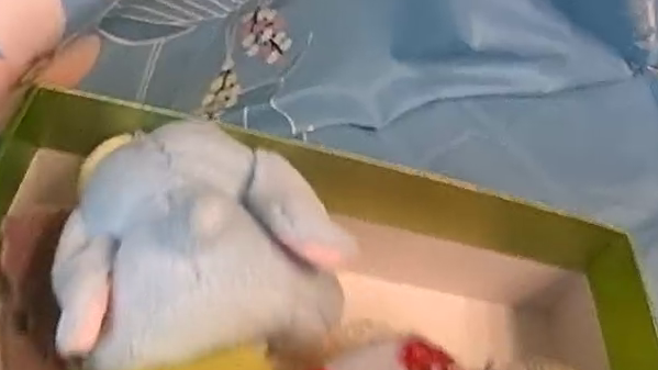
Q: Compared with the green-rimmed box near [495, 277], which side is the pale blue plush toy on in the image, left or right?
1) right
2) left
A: 2)
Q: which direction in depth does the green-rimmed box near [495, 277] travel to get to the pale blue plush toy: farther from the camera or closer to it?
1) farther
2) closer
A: 2)
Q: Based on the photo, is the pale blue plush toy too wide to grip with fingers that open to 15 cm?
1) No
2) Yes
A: 1)
